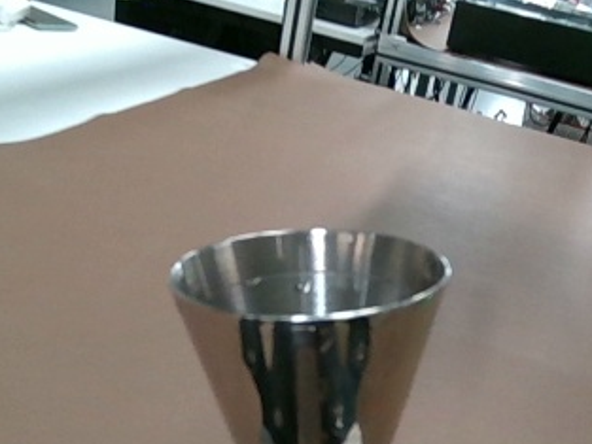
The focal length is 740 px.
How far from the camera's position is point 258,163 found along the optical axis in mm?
805

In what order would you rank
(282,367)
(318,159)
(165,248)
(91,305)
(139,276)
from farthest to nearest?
(318,159)
(165,248)
(139,276)
(91,305)
(282,367)

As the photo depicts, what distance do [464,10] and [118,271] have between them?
1.440 metres

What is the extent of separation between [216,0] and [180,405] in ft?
5.513

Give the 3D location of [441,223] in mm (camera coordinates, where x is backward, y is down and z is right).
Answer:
(-739, 3, 149)

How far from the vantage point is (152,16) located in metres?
2.063

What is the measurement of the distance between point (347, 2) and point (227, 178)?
132.3cm

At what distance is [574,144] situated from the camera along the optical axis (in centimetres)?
116.2

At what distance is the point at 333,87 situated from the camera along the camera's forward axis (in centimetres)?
120.4

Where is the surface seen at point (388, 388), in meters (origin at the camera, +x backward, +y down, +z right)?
(-0.110, 0.026, 0.014)

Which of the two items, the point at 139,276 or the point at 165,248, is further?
the point at 165,248

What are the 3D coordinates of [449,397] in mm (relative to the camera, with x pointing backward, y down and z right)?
(-460, 114, 99)

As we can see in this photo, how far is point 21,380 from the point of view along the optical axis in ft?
1.351

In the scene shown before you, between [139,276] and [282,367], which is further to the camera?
[139,276]

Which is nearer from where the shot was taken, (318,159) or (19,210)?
(19,210)

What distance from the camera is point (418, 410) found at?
0.442 m

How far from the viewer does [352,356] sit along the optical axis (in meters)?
0.104

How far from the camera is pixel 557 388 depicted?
49.0 cm

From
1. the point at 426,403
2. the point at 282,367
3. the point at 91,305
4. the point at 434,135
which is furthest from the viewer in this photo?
the point at 434,135

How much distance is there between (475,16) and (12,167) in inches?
53.14

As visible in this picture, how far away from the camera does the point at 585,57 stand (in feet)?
5.668

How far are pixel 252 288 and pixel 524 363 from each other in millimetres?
423

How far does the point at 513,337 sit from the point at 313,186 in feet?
0.981
